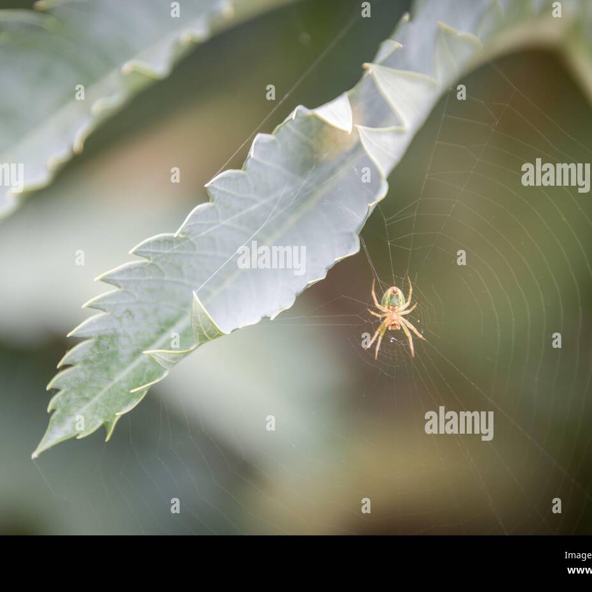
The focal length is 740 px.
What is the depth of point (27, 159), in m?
0.093
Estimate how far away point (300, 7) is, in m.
0.110
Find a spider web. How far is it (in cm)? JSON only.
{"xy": [451, 367], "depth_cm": 11.9}
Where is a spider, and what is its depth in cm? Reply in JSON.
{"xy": [394, 315], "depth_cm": 12.9}
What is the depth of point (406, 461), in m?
0.122
